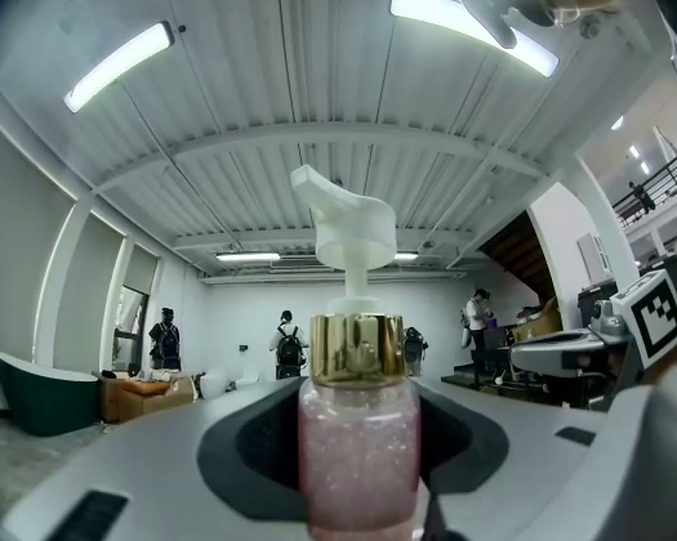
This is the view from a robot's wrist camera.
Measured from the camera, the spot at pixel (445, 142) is 1.47 meters away.
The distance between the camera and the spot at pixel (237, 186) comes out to 2.15 meters.
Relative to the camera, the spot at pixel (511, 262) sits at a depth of 3.04 meters.
